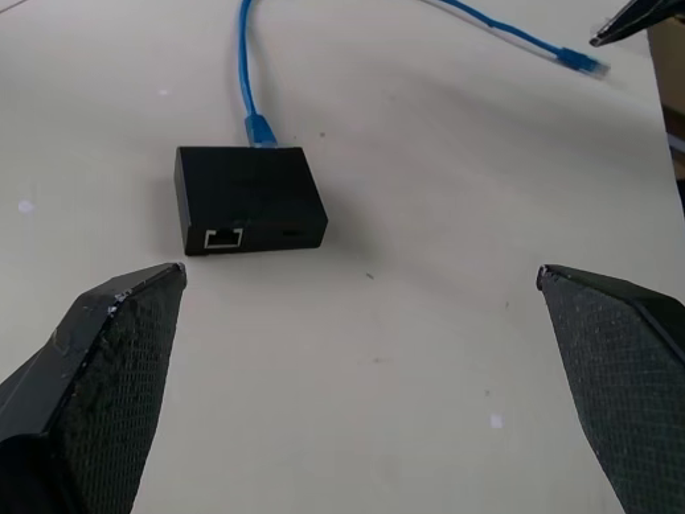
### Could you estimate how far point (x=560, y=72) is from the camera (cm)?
36.5 centimeters

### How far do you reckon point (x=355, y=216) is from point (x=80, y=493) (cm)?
16.8 centimeters

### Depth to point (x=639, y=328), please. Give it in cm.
7.3 centimeters

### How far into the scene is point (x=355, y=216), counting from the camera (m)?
0.218 meters

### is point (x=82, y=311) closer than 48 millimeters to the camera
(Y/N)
N

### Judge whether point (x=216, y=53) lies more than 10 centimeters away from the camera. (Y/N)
Y

